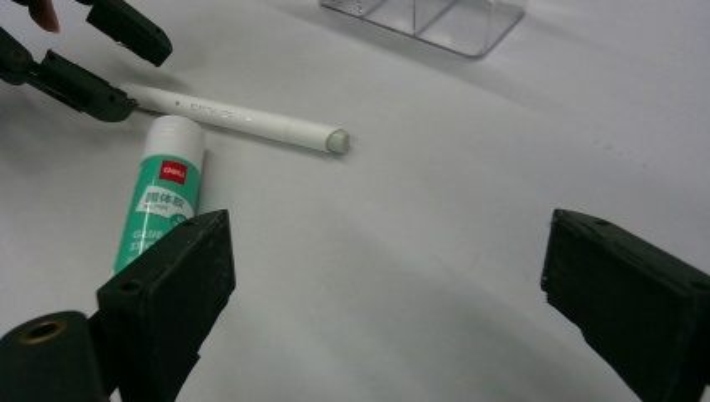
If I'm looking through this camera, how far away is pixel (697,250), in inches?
5.2 in.
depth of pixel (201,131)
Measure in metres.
0.177 m.
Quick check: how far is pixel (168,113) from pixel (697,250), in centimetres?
25.0 cm.
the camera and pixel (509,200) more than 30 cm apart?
No.
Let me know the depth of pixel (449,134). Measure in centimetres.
17.4 cm.
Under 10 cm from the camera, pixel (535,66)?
No.
